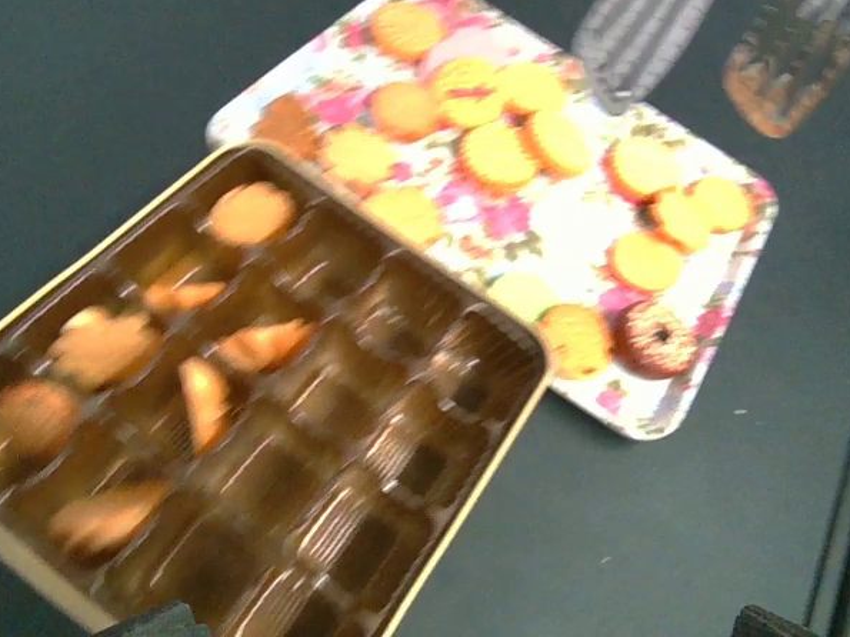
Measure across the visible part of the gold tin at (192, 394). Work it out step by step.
Actual size ≈ 17.9 cm
Endpoints: (44, 286), (430, 568)
Size in the image = sqrt((430 - 44)^2 + (568 - 286)^2) = 478 px
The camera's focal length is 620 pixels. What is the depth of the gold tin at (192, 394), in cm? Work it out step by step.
Depth = focal length * actual size / size in the image = 620 * 17.9 / 478 = 23.2 cm
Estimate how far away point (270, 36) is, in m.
0.391
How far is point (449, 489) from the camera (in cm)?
26.3
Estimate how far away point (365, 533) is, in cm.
26.5
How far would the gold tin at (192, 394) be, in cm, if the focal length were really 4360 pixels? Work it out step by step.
Depth = focal length * actual size / size in the image = 4360 * 17.9 / 478 = 163.3 cm
